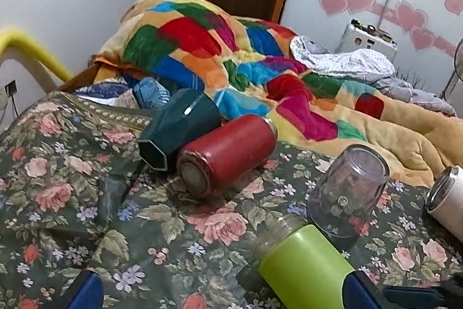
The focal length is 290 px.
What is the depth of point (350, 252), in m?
0.282
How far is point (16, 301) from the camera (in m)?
0.232
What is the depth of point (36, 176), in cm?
33.1
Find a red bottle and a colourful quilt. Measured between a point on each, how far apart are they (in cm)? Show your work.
Red bottle: at (210, 164), depth ≈ 26.3 cm
Colourful quilt: at (181, 39), depth ≈ 63.9 cm
Gap across the image ≈ 36.4 cm
Depth gap = 63.9 − 26.3 = 37.6 cm
Distance = √(gap across the image² + depth gap²) = √(36.4² + 37.6²) = 52.3 cm
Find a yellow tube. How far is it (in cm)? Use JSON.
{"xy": [11, 37], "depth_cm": 79.2}
